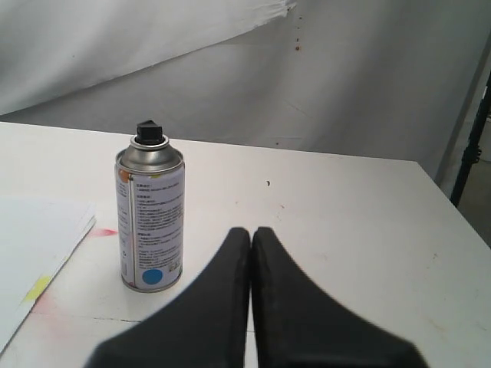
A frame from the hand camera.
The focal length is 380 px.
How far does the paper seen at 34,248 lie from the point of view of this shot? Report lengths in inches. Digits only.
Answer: 15.9
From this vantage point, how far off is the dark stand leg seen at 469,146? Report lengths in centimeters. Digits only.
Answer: 102.7
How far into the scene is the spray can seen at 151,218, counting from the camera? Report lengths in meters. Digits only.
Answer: 0.332
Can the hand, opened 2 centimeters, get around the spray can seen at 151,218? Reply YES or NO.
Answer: NO.
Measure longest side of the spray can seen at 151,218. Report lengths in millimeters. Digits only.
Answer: 166
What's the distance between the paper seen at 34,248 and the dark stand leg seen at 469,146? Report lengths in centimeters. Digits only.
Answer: 104.6
